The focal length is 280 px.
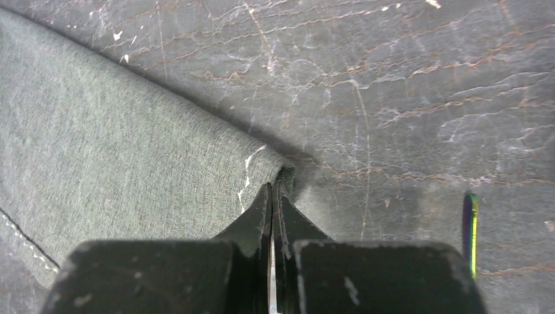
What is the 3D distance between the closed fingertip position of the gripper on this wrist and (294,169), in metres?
0.035

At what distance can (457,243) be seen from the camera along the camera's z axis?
0.485ft

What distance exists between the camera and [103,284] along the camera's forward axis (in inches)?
1.20

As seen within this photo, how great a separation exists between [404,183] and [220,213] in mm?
128

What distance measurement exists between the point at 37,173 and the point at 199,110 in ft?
0.753

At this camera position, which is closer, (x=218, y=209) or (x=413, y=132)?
(x=413, y=132)

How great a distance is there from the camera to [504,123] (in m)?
0.140

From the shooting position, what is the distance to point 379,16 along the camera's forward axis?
16.4cm

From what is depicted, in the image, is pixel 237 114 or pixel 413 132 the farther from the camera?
pixel 237 114

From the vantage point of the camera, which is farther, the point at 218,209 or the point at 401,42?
the point at 218,209

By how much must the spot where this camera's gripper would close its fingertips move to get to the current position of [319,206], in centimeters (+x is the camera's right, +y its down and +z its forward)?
(2.9, 1.4, 2.9)

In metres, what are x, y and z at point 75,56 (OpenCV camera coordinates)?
(-0.195, -0.099, 0.272)

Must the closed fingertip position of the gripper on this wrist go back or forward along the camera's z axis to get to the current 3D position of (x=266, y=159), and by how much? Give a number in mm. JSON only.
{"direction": "forward", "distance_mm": 32}

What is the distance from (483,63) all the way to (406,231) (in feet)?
0.317

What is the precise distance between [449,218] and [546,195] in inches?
1.65

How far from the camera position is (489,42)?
14.2cm

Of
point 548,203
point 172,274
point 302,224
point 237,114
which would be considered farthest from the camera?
point 237,114

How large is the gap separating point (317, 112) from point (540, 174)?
4.56 inches

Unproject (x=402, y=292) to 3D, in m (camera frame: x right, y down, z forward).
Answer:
(0.013, 0.014, 0.030)

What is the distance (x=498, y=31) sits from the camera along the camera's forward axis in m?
0.141

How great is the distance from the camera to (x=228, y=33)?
0.675ft

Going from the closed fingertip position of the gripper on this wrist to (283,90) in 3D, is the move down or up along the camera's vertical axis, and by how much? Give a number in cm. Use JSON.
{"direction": "up", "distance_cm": 6.2}

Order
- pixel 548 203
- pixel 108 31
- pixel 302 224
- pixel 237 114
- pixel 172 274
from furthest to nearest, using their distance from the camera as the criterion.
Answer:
pixel 108 31 → pixel 237 114 → pixel 548 203 → pixel 302 224 → pixel 172 274

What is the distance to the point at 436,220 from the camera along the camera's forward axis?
0.152 meters

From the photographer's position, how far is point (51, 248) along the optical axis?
29.8cm

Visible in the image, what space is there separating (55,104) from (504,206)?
0.386m

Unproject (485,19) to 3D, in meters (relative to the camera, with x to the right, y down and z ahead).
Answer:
(0.107, -0.071, 0.143)
